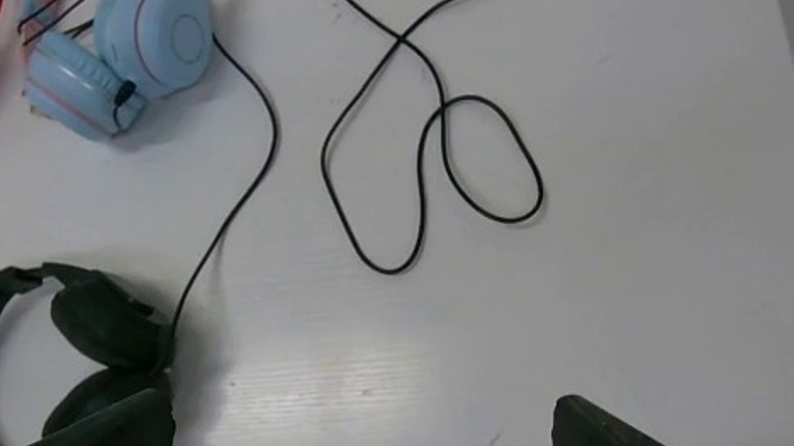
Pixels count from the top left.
Is the claim 'the black headphones is not on the right side of the photo' correct?
yes
Sweeping a ruler's edge top-to-bottom across the picture, which object does it meet first, the black headphones or the earcup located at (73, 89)?
the earcup
If a printer prints this photo starting from its top edge, which of the black headphones or the earcup gets printed first?
the earcup
If you had to point to where the black headphones isn't, would you point right or left of centre?
right
